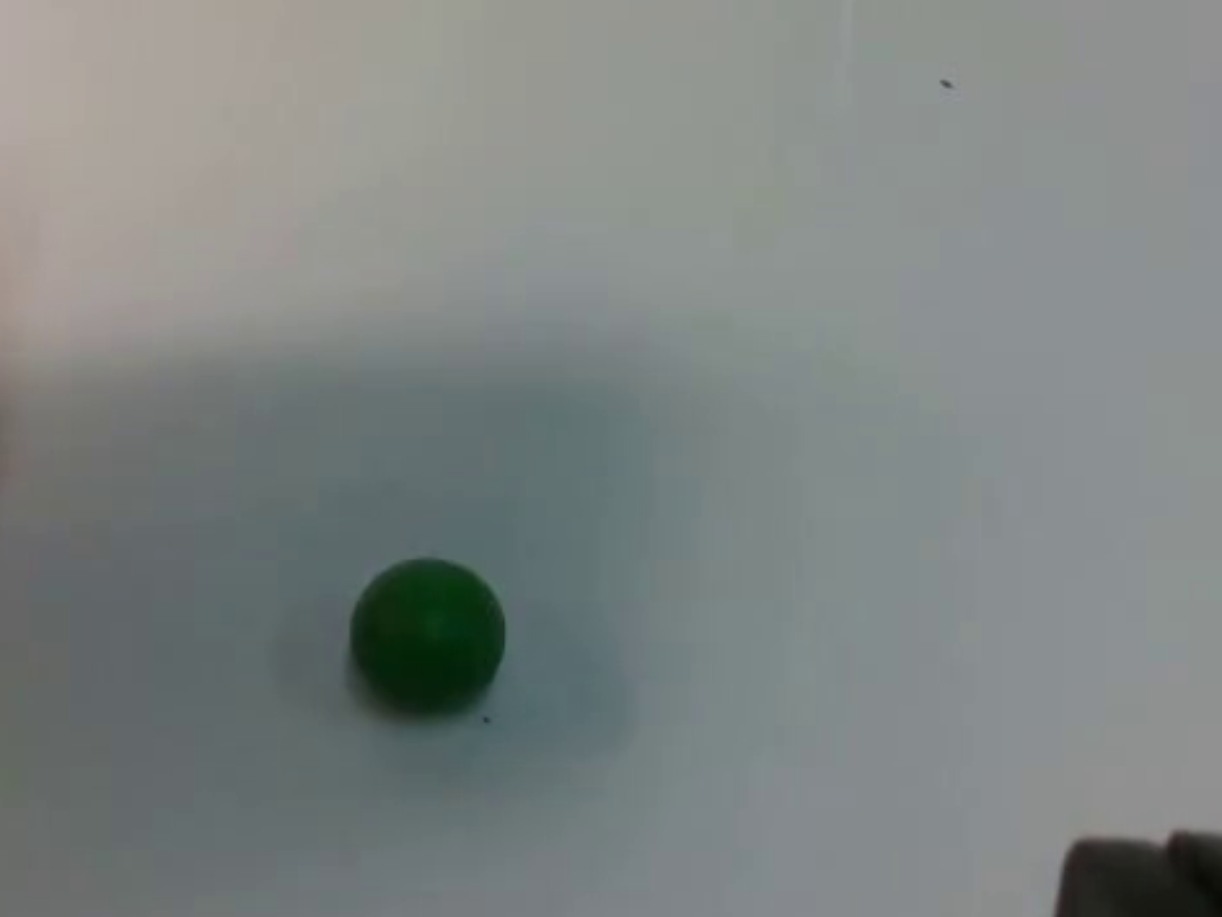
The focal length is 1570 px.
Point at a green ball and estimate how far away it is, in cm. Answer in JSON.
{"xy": [425, 630], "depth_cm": 43.0}
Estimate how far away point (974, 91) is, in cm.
66.1
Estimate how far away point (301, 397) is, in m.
0.54
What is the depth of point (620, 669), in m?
0.47
